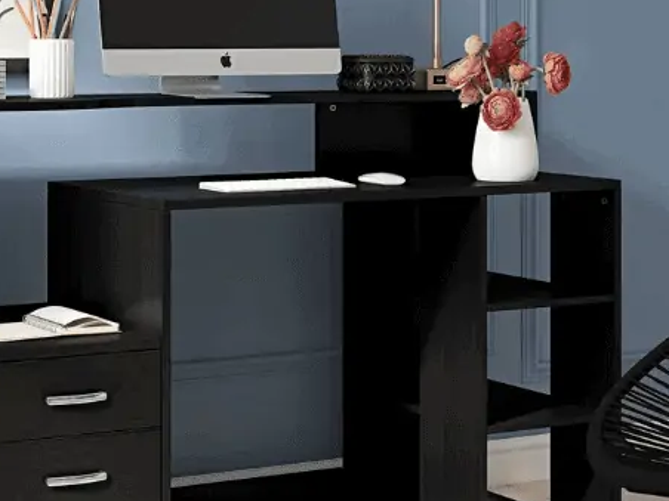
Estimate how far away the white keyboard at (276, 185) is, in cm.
503.6
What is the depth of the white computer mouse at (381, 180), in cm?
524.2
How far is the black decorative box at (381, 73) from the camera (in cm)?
549.2
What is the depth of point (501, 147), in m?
5.32
